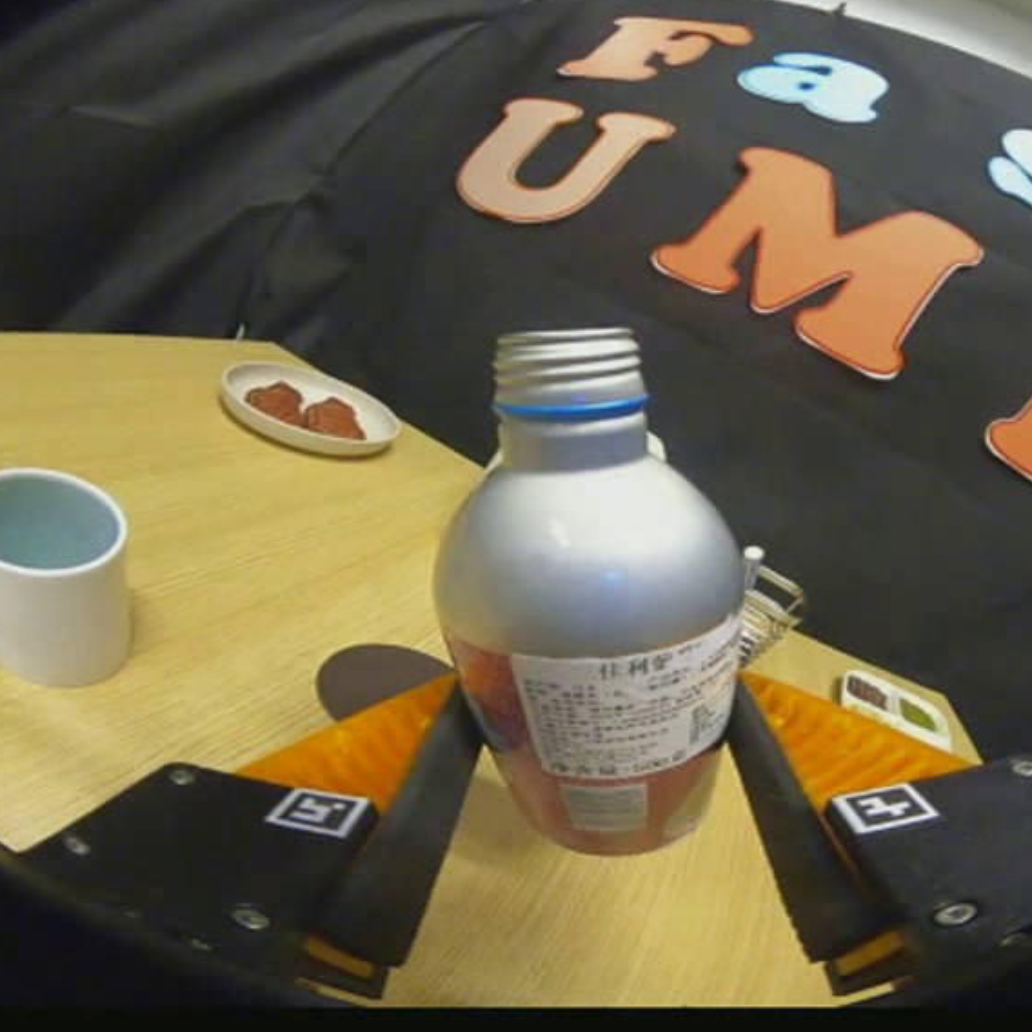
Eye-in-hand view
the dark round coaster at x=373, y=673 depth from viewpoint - 31.4 cm
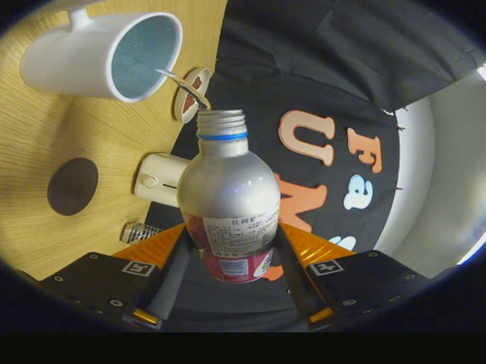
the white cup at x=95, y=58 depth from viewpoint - 5.6 cm
